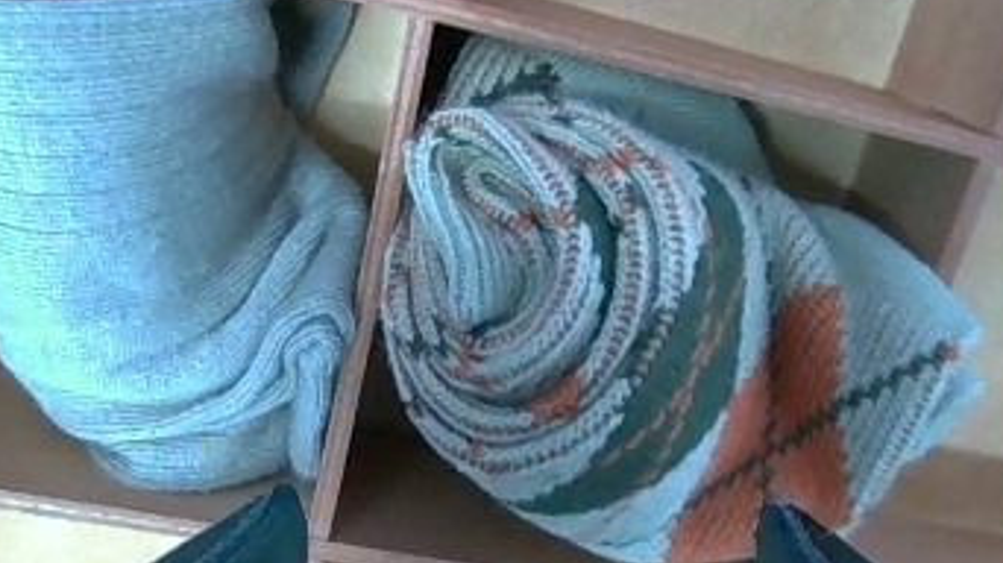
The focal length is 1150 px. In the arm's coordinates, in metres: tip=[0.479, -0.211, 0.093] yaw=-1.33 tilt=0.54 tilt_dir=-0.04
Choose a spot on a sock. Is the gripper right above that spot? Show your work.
Sock: pixel (156, 233)
Where the gripper would land: (520, 490)
Gap right in the picture ≈ -0.048 m
Gap up in the picture ≈ 0.032 m
Picture right, in the arm's axes = (cos(yaw), sin(yaw)) = (cos(-1.33), sin(-1.33)) = (0.238, -0.971)
Picture up, in the arm's axes = (-sin(yaw), cos(yaw)) = (0.971, 0.238)
Move = gap right × picture right + gap up × picture up = -0.048 × (0.238, -0.971) + 0.032 × (0.971, 0.238) = (0.020, 0.054) m
Goal = tip + move = (0.479, -0.211) + (0.020, 0.054) = (0.499, -0.157) m
Length of the move = √(0.020² + 0.054²) = 0.058 m
Lined up (within 0.02 m)? 0.058 ≥ 0.02, so no
